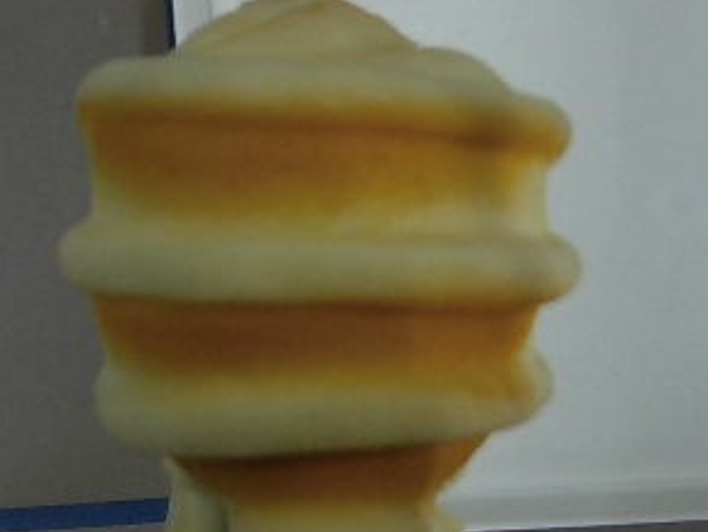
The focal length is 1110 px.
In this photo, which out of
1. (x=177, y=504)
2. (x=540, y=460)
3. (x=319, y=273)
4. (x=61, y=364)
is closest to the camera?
(x=319, y=273)

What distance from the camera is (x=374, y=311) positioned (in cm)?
11.9

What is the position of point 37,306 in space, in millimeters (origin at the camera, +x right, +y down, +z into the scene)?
(-104, 14, 360)

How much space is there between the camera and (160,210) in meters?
0.118

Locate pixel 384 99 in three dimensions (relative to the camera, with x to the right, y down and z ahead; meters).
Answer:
(0.003, -0.017, 0.116)

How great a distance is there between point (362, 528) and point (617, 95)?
25.4cm

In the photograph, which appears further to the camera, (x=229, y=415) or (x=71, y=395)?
(x=71, y=395)

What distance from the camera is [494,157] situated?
0.123 m

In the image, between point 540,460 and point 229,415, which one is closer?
point 229,415

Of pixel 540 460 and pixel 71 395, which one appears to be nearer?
pixel 71 395

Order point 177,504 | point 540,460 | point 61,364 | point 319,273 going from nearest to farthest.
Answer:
1. point 319,273
2. point 177,504
3. point 61,364
4. point 540,460

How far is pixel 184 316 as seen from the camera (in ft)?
0.386

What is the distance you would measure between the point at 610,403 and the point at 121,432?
297 millimetres

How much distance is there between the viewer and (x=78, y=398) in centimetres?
37.6

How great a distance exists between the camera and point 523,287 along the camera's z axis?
124 millimetres

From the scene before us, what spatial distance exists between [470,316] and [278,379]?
0.022m

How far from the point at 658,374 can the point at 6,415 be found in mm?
221

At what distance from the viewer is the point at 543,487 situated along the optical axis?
0.407 metres

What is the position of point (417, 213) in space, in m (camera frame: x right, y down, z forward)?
(0.007, -0.006, 0.120)

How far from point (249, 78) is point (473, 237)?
1.16 inches

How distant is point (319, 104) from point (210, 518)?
0.060 m

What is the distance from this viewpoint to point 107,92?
11.7 centimetres

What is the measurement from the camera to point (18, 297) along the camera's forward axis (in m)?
0.358
